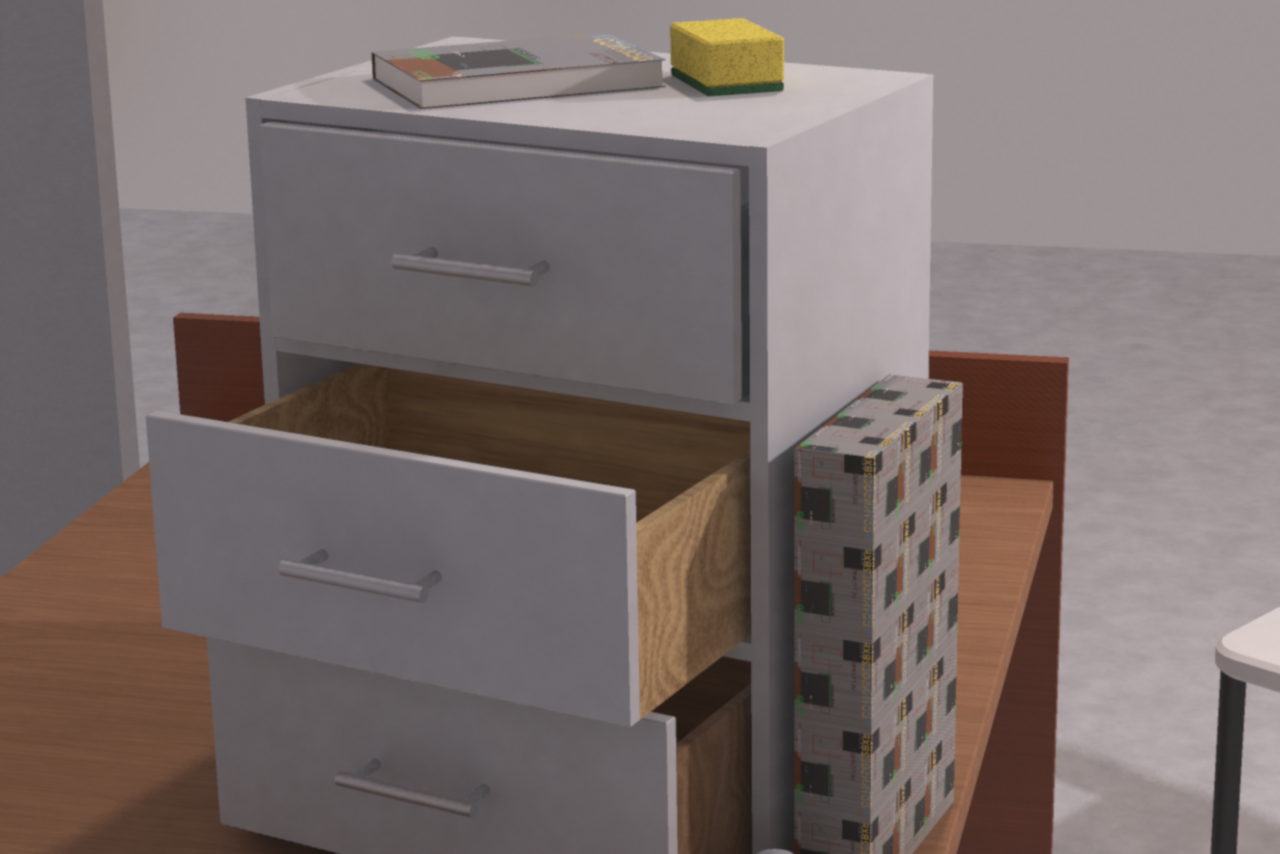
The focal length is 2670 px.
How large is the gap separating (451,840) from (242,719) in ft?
0.59

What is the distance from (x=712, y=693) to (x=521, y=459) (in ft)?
0.75

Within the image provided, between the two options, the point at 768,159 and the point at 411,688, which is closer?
the point at 768,159

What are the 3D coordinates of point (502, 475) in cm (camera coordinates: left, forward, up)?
(8.5, 165.0, -3.0)

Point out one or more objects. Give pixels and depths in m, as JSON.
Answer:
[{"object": "book", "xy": [516, 70], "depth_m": 1.832}, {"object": "sponge", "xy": [727, 57], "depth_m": 1.829}]

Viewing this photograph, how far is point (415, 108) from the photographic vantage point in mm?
1814

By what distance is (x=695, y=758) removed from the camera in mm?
1750

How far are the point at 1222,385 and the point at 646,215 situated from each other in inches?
145.78

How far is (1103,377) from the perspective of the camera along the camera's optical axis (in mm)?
5302

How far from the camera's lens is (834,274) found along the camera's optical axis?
1790mm

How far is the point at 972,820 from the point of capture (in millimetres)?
2767

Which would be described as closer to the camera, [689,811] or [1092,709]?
[689,811]

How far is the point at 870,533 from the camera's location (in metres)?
1.73

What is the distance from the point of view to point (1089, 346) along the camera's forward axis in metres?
5.51

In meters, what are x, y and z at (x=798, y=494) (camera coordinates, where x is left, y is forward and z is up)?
(-0.103, 1.739, -0.044)

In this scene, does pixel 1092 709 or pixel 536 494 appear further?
pixel 1092 709

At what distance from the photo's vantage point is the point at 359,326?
1852mm

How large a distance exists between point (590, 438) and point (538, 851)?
0.32 meters
